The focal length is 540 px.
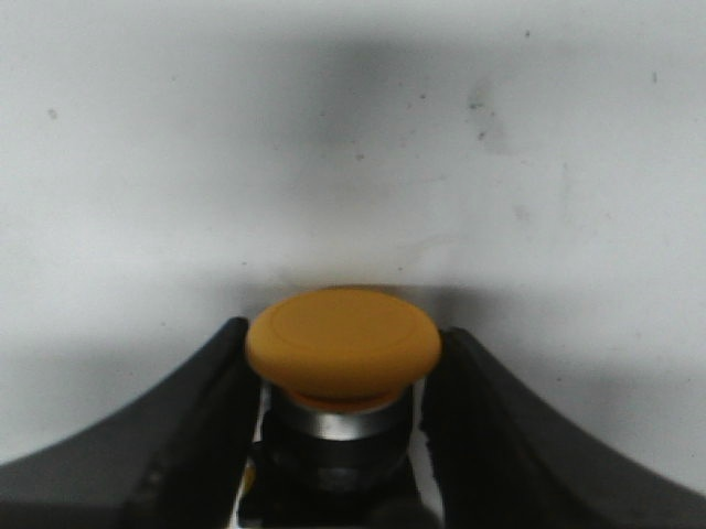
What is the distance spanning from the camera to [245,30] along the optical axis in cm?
11.2

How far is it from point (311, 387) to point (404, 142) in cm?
5.6

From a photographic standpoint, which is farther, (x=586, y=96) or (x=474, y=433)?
(x=586, y=96)

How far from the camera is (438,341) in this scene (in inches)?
4.04

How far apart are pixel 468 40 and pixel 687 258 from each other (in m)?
0.07

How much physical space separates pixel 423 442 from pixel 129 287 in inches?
3.05

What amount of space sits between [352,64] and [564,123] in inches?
1.91

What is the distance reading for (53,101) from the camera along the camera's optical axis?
0.369ft

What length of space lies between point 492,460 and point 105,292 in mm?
88

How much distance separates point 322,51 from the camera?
0.11 m

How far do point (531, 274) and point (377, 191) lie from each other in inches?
1.62

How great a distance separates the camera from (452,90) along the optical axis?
0.12 m

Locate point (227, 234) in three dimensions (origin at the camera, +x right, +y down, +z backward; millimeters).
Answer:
(-28, -1, -120)

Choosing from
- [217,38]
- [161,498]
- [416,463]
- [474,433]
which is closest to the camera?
[161,498]

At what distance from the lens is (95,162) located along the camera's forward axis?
116 millimetres

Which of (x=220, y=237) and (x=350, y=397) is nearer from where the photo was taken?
(x=350, y=397)

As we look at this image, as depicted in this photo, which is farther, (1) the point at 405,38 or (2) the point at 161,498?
(1) the point at 405,38

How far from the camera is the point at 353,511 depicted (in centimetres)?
9.9

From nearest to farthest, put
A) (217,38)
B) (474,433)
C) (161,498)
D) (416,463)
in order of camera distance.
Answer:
(161,498) → (474,433) → (217,38) → (416,463)

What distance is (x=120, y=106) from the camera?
0.11 metres

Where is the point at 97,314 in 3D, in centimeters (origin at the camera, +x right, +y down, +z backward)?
(-5.7, 1.7, -12.2)

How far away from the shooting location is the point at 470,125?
11.9 cm

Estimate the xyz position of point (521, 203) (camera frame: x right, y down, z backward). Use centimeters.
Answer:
(3.8, -0.8, -12.3)
